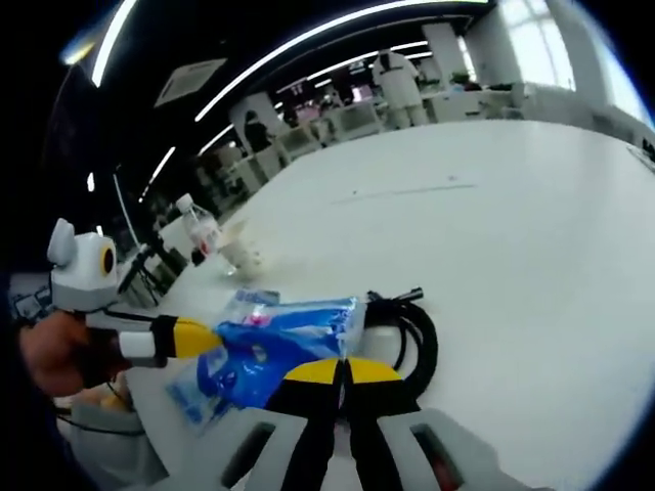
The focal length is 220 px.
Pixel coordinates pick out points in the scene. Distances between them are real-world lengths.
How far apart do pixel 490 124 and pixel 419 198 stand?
1.934 ft

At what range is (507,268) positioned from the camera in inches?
6.92

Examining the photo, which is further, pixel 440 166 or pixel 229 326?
pixel 440 166

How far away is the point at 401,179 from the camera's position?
407 mm

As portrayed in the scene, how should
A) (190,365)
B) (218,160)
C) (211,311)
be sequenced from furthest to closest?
(218,160)
(211,311)
(190,365)

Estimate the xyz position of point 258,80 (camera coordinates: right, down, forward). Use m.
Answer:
(-1.681, -3.756, 3.253)

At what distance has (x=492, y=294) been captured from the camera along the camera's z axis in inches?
6.57

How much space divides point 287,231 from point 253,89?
493.2 centimetres

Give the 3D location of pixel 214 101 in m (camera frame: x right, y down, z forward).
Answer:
(-2.492, -3.144, 3.033)

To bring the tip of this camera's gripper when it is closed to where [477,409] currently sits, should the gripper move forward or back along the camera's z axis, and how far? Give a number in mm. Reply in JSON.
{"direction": "back", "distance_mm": 23}

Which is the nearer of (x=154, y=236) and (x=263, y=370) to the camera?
(x=263, y=370)

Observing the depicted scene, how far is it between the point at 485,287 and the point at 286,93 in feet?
11.635

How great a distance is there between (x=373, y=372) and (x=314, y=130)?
2882 mm

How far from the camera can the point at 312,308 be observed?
0.167 metres

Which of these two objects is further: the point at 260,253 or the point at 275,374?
the point at 260,253

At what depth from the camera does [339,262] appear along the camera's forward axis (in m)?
0.291

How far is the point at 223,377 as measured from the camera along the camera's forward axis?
0.142 m

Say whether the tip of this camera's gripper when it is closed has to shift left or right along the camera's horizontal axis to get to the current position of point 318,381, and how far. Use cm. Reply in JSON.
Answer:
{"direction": "left", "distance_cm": 1.9}

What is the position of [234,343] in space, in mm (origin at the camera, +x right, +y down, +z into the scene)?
(-85, 71, 155)

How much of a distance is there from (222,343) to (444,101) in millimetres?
3014

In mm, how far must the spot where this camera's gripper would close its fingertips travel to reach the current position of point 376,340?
68

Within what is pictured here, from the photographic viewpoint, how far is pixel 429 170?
15.61 inches

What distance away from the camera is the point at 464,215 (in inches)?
10.23

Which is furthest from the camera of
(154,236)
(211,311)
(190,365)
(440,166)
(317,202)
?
(154,236)

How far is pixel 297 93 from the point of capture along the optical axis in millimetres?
2517

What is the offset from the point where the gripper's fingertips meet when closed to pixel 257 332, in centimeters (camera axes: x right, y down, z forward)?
(-7.2, 0.2, 2.2)

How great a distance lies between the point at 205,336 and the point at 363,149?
0.725m
